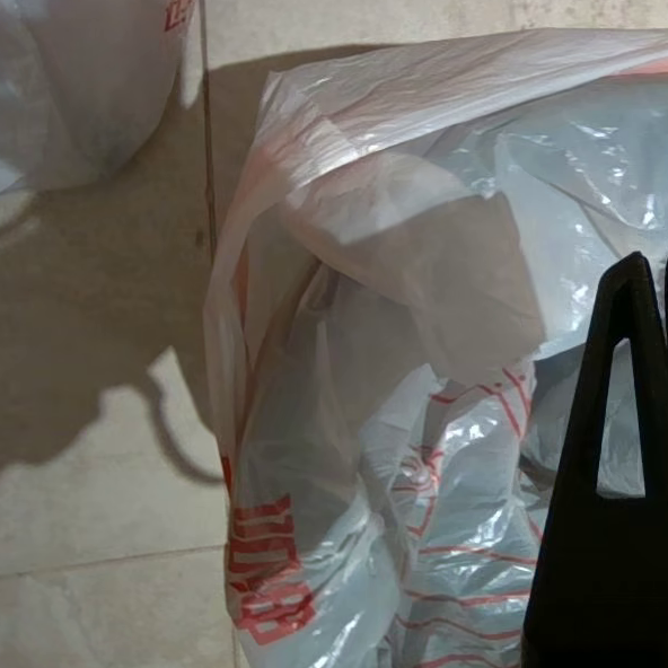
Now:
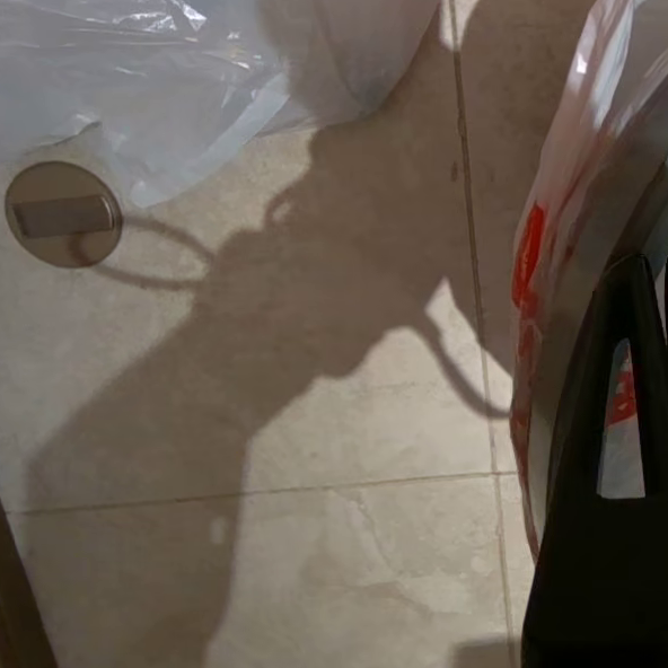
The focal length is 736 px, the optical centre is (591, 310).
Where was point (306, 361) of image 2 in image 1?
[8, 432]
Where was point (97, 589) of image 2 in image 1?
out of view
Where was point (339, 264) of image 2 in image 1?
[59, 327]
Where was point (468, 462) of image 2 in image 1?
[202, 534]
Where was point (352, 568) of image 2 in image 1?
[50, 665]
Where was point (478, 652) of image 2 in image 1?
out of view
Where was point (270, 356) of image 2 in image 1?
out of view
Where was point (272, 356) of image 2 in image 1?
out of view
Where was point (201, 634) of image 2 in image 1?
out of view
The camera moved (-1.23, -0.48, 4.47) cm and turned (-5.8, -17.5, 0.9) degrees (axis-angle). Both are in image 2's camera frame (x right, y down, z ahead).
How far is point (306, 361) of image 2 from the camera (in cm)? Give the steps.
Match in image 1: (8, 432)
Lens distortion: small
Corrected for the turn = (8, 432) rotated by (5.8, 17.5, -0.9) degrees = (315, 349)
Disparity in y = 349 - 361 = -12 px
Pixels from centre = 349 - 310 = 39 px
Depth = (focal length · move down - pixels from centre · move ahead) / disparity = (736 · (-0.48) - 39 · 4.47) / (-12) = (-353.28 - 174.33) / (-12) = -527.61 / (-12) = 44.0 cm
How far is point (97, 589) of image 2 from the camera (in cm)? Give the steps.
Match in image 1: out of view, so can't triangulate
Estimated depth ≈ 47.7 cm
